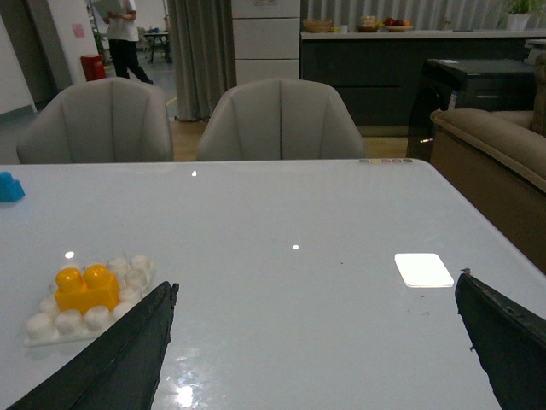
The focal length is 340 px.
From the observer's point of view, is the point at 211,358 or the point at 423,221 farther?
the point at 423,221

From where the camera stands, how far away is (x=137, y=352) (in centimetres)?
7.8

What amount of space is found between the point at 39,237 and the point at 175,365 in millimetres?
403

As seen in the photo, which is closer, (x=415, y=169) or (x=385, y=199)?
(x=385, y=199)

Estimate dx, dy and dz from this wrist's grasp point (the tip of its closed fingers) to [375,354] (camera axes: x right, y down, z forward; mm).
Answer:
(109, 143, 284)

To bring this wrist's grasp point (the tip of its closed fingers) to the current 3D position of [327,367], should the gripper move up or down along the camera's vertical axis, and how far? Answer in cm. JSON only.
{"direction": "down", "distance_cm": 15.2}

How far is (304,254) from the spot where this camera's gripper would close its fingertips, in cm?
45.2

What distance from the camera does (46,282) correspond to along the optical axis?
0.496 metres

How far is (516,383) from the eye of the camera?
78 millimetres

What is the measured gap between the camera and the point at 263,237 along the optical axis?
592 millimetres

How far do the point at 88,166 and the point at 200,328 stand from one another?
670 mm

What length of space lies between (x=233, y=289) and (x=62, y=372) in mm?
419

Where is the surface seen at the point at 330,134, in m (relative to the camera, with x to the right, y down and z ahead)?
(0.156, -0.204, 0.929)

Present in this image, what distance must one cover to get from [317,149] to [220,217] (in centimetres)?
40.9

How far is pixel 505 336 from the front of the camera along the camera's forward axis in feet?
0.262

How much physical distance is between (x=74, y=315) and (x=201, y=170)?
20.43 inches

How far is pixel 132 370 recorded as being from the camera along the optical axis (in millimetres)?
76

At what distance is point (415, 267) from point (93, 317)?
1.459 feet

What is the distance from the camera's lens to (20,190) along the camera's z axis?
2.377 feet

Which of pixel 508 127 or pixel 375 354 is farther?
pixel 508 127

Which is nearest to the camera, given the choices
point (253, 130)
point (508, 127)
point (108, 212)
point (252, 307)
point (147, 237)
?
point (252, 307)

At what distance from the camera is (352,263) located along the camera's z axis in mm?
524

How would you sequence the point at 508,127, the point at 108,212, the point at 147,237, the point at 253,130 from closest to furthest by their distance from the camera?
the point at 147,237 → the point at 108,212 → the point at 253,130 → the point at 508,127

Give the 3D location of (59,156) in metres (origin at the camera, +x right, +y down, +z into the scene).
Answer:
(-0.635, -0.155, 0.999)

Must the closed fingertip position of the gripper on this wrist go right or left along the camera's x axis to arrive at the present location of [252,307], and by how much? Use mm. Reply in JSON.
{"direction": "left", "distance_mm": 35}

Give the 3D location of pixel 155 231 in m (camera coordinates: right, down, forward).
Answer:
(-0.213, 0.040, 0.614)

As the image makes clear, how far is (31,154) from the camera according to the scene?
0.971 meters
